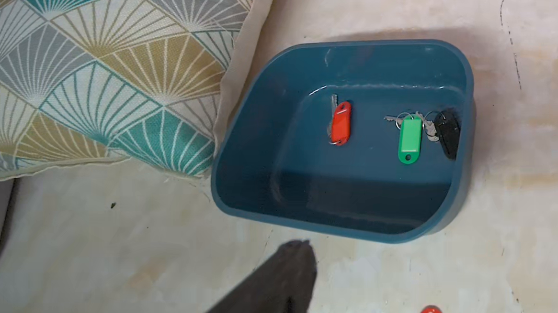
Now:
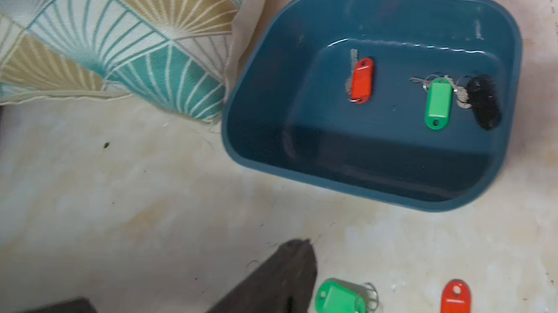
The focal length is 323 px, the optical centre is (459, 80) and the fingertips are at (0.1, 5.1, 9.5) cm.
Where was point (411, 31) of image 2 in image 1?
[383, 74]
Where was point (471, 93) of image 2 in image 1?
[438, 126]
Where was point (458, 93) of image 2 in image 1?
[427, 127]
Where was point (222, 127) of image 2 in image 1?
[211, 181]
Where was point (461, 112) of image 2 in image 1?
[431, 145]
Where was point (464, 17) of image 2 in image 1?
[427, 58]
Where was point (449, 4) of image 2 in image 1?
[411, 47]
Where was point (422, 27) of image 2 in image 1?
[391, 69]
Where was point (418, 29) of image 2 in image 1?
[389, 71]
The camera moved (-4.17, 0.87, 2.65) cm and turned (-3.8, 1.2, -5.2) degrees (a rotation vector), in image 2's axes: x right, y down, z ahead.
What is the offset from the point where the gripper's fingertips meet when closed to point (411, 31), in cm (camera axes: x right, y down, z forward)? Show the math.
In image 1: (383, 74)
Lens distortion: small
With the camera's turn undone = (383, 74) rotated by (3.8, -1.2, 5.2) degrees = (377, 45)
Shift in x = 377 - 411 = -34 px
Pixels from centre = 377 - 459 = -82 px
Depth = (focal length * move right - pixels from centre * move ahead) / shift = (323 * (-4.17) - (-82) * 2.65) / (-34) = (-1346.91 - (-217.3)) / (-34) = -1129.61 / (-34) = 33.2 cm
Right of the camera ≈ -4.9 cm
Down from the camera ≈ -4.7 cm
Offset = (right, down, depth) - fingertips = (-4.9, -4.7, 33.2) - (0.1, 5.1, 9.5) = (-5.0, -9.8, 23.7) cm
Would the fingertips close on that exact spot? no
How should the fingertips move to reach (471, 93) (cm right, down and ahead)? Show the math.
In image 1: (438, 126)
Lens distortion: small
With the camera's turn undone = (438, 126) rotated by (3.8, -1.2, 5.2) degrees = (428, 102)
Shift in x = 428 - 471 = -43 px
Pixels from centre = 428 - 459 = -31 px
Depth = (focal length * move right - pixels from centre * move ahead) / shift = (323 * (-4.17) - (-31) * 2.65) / (-43) = (-1346.91 - (-82.15)) / (-43) = -1264.76 / (-43) = 29.4 cm
Right of the camera = (x - centre x) * depth / focal length = (471 - 459) * 29.4 / 323 = 1.1 cm
Down from the camera = (y - centre y) * depth / focal length = (93 - 80) * 29.4 / 323 = 1.2 cm
Offset = (right, down, depth) - fingertips = (1.1, 1.2, 29.4) - (0.1, 5.1, 9.5) = (1.0, -3.9, 19.9) cm
Would the fingertips close on that exact spot? no
